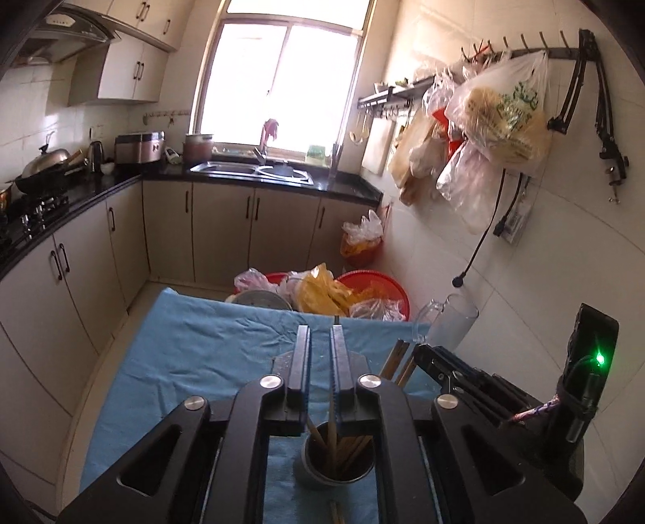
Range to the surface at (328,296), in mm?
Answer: That's 866 millimeters.
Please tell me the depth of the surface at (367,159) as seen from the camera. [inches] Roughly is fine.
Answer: It's 62 inches away.
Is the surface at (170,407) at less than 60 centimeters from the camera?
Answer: Yes
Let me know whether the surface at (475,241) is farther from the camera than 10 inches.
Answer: Yes
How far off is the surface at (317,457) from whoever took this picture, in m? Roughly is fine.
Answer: It's roughly 0.22 meters from the lens.
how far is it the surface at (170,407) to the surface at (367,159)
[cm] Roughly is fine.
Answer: About 168 centimeters.
